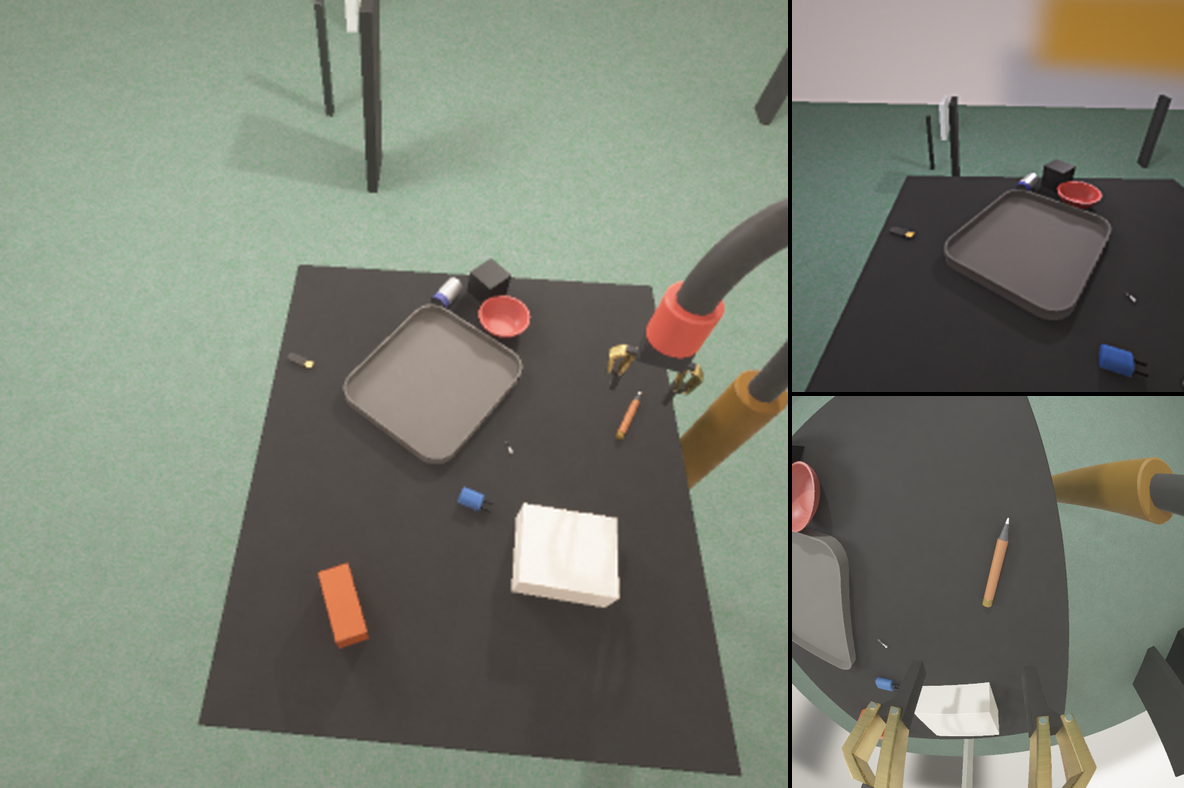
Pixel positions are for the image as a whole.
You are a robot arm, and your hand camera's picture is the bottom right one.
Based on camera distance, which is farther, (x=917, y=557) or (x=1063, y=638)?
(x=1063, y=638)

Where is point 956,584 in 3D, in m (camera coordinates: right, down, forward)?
(-0.038, -0.009, 0.231)

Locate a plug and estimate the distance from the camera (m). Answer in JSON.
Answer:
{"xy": [886, 685], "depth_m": 0.312}

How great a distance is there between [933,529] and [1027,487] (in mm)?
110

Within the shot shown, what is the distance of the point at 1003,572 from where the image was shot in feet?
0.74

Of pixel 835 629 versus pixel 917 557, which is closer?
pixel 917 557

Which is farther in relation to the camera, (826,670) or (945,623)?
(826,670)

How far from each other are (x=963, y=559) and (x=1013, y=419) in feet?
0.55

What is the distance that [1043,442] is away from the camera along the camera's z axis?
0.82 metres

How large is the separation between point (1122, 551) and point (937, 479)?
4.602ft

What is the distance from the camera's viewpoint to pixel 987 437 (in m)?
0.15

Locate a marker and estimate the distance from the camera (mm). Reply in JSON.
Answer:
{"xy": [996, 566], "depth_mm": 208}

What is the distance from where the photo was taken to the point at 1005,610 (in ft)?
0.82

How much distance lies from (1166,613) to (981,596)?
7.314ft

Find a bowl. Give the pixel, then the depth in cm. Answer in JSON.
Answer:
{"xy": [804, 494], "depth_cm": 15.6}

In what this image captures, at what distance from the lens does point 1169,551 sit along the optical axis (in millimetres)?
1101

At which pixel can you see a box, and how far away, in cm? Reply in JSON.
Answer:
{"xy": [958, 709], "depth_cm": 27.8}

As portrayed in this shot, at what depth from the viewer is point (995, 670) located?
0.31m

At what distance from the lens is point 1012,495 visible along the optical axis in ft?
0.60

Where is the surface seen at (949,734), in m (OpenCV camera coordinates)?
(-0.081, 0.303, 0.325)

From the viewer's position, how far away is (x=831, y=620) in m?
0.26

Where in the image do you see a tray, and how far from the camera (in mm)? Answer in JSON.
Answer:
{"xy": [821, 598], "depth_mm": 235}
